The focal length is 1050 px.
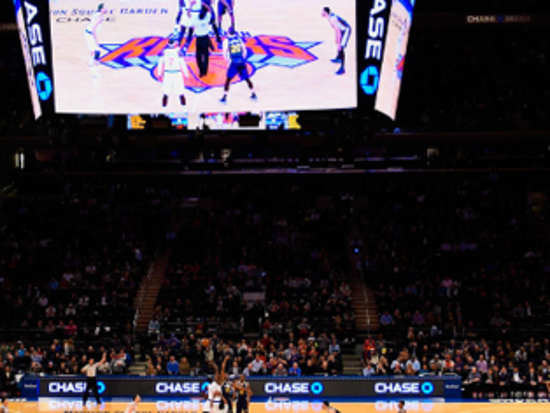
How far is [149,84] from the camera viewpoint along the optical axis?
18282 millimetres

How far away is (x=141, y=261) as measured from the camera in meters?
45.3

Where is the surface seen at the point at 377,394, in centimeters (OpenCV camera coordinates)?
(332, 614, 3478)

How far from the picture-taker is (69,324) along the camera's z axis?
3949cm

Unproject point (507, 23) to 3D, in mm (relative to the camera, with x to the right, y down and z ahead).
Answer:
(10438, -8273, 48111)

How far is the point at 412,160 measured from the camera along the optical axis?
4802cm

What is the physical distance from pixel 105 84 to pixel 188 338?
67.8 ft

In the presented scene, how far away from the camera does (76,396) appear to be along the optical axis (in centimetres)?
3419

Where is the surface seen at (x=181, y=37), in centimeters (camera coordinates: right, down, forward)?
(-163, -293, 1815)

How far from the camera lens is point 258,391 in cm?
3503

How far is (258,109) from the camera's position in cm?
1830

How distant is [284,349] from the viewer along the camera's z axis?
124ft

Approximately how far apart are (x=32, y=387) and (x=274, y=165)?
1728 cm

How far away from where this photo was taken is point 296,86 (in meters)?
18.3

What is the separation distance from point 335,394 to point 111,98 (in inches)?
750

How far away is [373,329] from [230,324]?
557 centimetres
